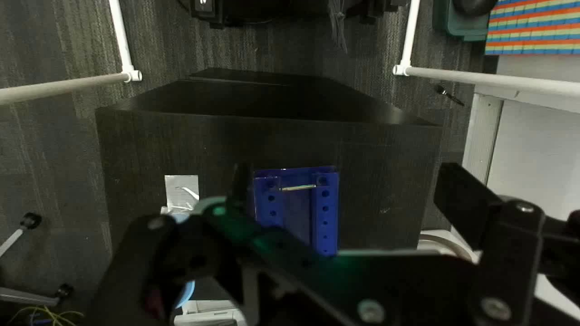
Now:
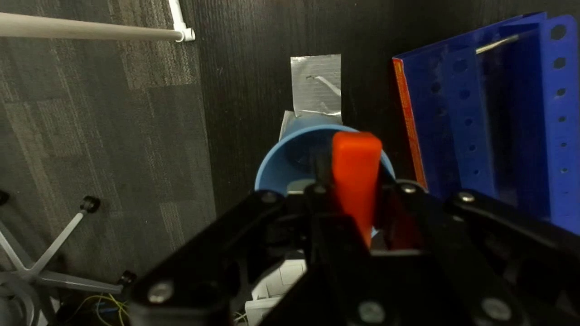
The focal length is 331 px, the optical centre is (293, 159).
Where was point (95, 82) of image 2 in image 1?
[44, 109]
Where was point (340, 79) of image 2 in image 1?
[197, 189]
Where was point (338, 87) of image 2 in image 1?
[197, 194]
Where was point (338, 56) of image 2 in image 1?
[196, 176]
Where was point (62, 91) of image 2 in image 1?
[10, 115]
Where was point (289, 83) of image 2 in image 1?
[164, 190]
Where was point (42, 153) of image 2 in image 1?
out of view
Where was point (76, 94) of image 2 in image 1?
[24, 119]
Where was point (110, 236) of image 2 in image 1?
[49, 251]
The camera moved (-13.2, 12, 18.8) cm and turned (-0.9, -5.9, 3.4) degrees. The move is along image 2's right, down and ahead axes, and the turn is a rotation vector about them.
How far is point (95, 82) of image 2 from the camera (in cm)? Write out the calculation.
Match in image 1: (44, 109)
Lens distortion: small
Corrected for the turn = (44, 109) rotated by (0.9, 5.9, -3.4) degrees = (91, 120)
Disparity in y = 120 - 82 = 38 px
Pixels from centre = 120 - 159 = -39 px
Depth = (focal length * move down - pixels from centre * move ahead) / disparity = (331 * 12 - (-39) * 18.8) / 38 = (3972 - (-733.2)) / 38 = 4705.2 / 38 = 123.8 cm
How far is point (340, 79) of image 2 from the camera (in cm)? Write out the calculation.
Match in image 1: (197, 189)
Lens distortion: small
Corrected for the turn = (197, 189) rotated by (0.9, 5.9, -3.4) degrees = (235, 188)
Disparity in y = 188 - 79 = 109 px
Pixels from centre = 188 - 159 = 29 px
Depth = (focal length * move down - pixels from centre * move ahead) / disparity = (331 * 12 - 29 * 18.8) / 109 = (3972 - 545.2) / 109 = 3426.8 / 109 = 31.4 cm
